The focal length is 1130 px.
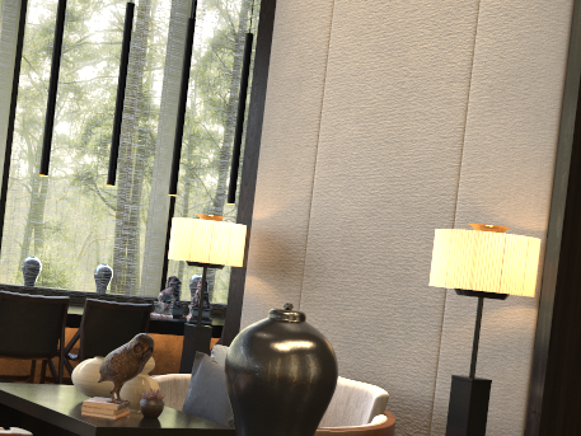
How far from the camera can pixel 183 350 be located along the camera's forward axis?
562 cm

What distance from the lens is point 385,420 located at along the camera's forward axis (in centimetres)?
431

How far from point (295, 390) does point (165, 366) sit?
17.0 ft

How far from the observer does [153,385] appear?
4.11m

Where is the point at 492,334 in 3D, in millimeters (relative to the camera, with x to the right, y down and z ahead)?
(785, 458, 4435)

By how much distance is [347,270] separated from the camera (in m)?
5.17

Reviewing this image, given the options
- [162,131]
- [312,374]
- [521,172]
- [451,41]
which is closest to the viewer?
[312,374]

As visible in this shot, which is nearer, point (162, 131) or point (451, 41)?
point (451, 41)

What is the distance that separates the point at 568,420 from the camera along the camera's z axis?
4.27 metres

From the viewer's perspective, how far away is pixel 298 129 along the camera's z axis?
5.60 m

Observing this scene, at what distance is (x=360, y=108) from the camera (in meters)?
5.24

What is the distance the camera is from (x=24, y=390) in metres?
4.37

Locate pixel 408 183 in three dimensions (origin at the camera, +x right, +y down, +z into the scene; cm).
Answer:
(51, -14, 492)

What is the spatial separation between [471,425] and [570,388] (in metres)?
0.45

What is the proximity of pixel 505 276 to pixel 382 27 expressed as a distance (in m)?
1.65

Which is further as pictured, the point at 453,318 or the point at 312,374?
the point at 453,318

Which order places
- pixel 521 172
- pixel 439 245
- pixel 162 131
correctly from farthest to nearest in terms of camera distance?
pixel 162 131
pixel 521 172
pixel 439 245

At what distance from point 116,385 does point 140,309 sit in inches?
118

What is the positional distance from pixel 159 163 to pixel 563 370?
5634 mm

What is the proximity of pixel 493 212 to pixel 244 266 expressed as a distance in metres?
1.70

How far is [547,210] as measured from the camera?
4309mm

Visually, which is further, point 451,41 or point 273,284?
point 273,284

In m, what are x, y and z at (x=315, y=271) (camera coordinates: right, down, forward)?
(0.12, 0.25, 5.36)
